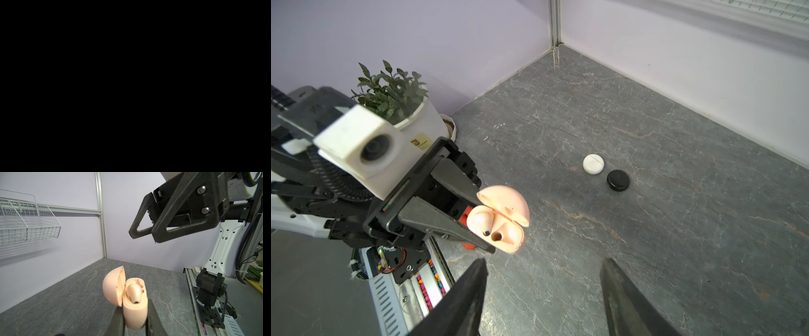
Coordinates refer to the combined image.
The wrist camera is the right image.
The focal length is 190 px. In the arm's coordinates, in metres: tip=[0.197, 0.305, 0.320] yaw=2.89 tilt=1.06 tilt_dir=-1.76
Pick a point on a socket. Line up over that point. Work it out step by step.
Socket: pixel (497, 236)
Spot straight below the gripper: (559, 288)
Offset right in the picture ≈ -0.040 m
Offset up in the picture ≈ 0.027 m
Picture right, in the arm's axes = (cos(yaw), sin(yaw)) = (cos(2.89), sin(2.89)) = (-0.969, 0.249)
Picture up, in the arm's axes = (-sin(yaw), cos(yaw)) = (-0.249, -0.969)
Move = offset right * picture right + offset up * picture up = -0.040 * (-0.969, 0.249) + 0.027 * (-0.249, -0.969) = (0.032, -0.036) m
New position = tip + move = (0.197, 0.305) + (0.032, -0.036) = (0.229, 0.269) m
Distance to move = sqrt(0.032^2 + (-0.036)^2) = 0.048 m
Lined up to begin with (within 0.02 m)? 0.048 >= 0.02, so no
